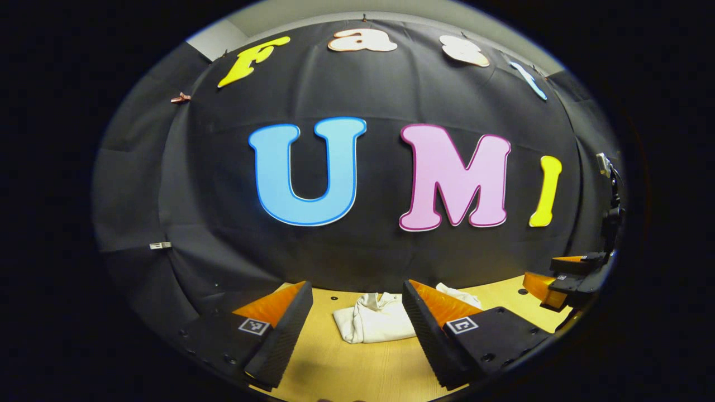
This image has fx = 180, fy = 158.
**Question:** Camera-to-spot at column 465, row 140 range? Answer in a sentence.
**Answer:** From the lens, the spot at column 465, row 140 is about 392 mm away.

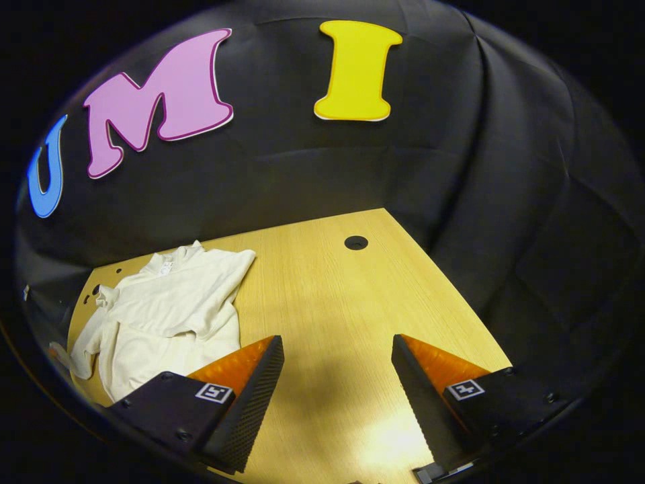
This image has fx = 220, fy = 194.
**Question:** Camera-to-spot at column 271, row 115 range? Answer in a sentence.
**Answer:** From the lens, the spot at column 271, row 115 is about 338 mm away.

